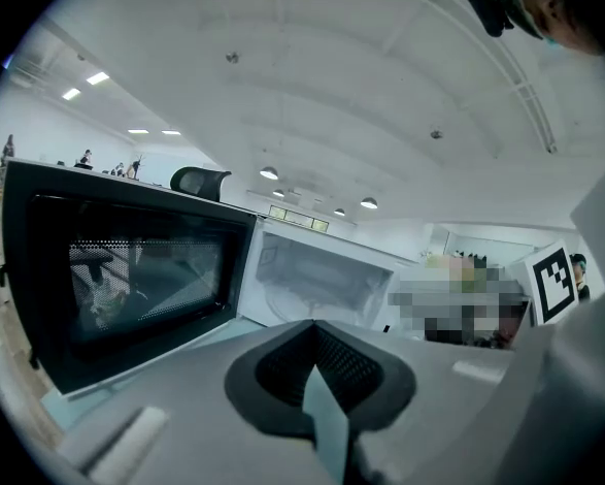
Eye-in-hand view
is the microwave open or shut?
open

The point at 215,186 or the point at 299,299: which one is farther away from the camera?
point at 215,186

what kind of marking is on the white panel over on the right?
it has a black and white square marker that looks like a fiducial tag.

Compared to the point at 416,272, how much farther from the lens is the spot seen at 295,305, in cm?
13.9

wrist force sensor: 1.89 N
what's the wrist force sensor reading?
1.89 N

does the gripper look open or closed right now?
the gripper looks closed, with its fingers together around a thin, pale piece.

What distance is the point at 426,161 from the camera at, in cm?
218.7

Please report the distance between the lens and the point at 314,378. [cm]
22.9

